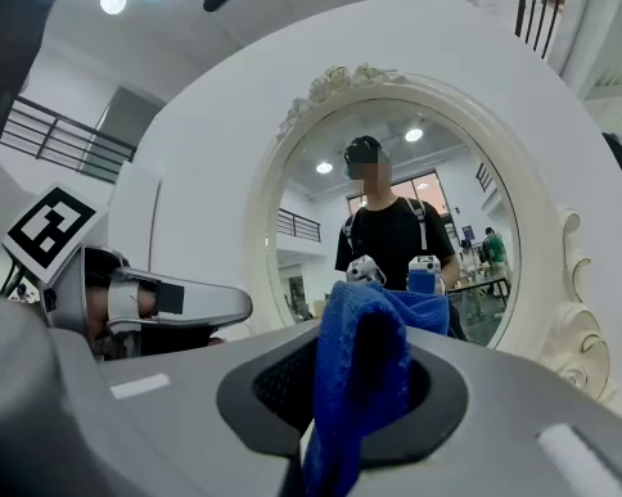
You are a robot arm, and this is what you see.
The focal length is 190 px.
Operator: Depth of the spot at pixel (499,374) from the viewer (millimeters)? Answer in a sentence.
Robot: The spot at pixel (499,374) is at a depth of 41 mm.
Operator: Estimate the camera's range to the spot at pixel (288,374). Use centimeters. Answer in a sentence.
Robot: From the lens, the spot at pixel (288,374) is about 7.7 cm away.
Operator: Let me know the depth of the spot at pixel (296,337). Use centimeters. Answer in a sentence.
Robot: Looking through the camera, the spot at pixel (296,337) is about 9.2 cm away.
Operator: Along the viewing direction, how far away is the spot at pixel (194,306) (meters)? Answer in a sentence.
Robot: The range from the camera to the spot at pixel (194,306) is 0.141 m.
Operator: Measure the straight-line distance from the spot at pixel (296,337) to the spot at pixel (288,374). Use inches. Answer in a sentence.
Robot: Measured point to point, the spot at pixel (296,337) and the spot at pixel (288,374) are 0.7 in apart.
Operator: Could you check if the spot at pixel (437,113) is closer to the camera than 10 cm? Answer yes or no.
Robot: No.
